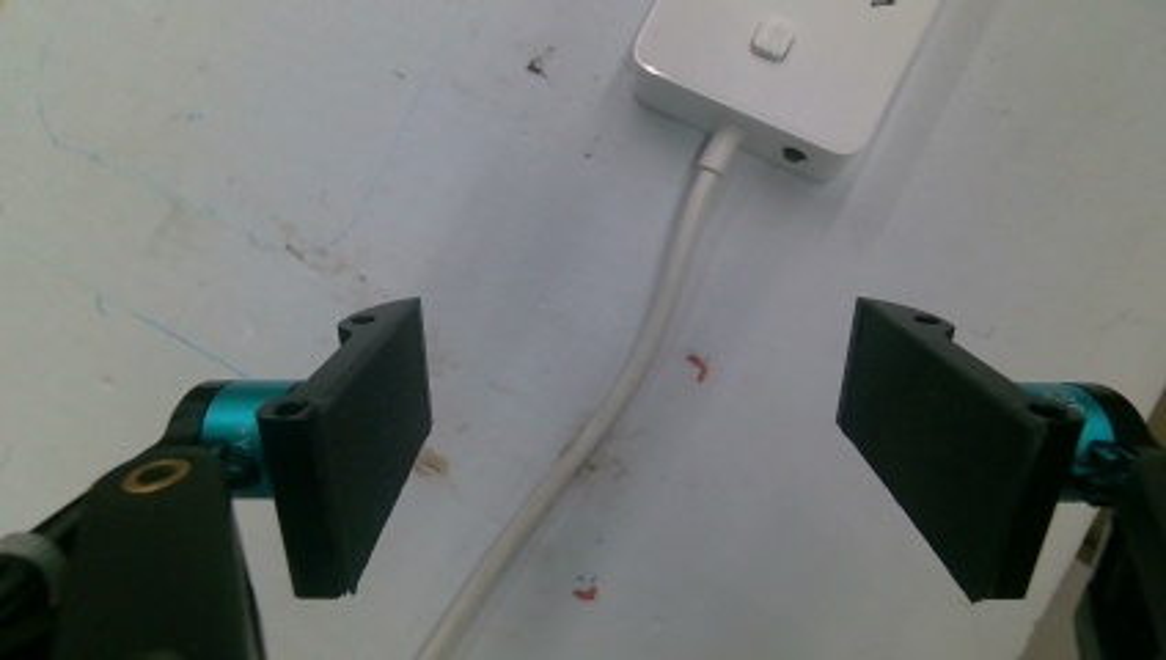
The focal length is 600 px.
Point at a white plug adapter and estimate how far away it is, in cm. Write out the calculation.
Pixel: (782, 67)
Opposite edges: (636, 89), (895, 89)
Size in the image = 895 - 636 = 259 px
Physical size ~ 8.7 cm
Depth = focal length * physical size / size in the image = 600 * 8.7 / 259 = 20.2 cm
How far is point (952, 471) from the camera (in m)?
0.082
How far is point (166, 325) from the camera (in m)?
0.257
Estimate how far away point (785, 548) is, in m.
0.219
